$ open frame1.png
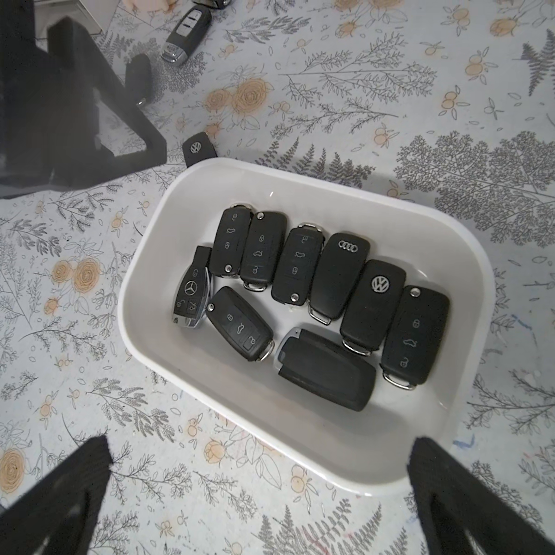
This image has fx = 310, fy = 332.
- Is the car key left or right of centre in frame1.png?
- Right.
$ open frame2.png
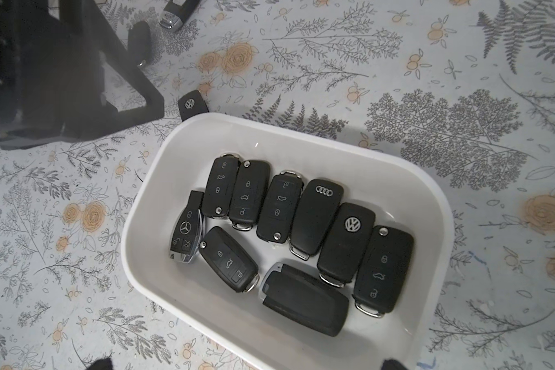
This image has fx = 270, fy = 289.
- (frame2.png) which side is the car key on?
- Right.
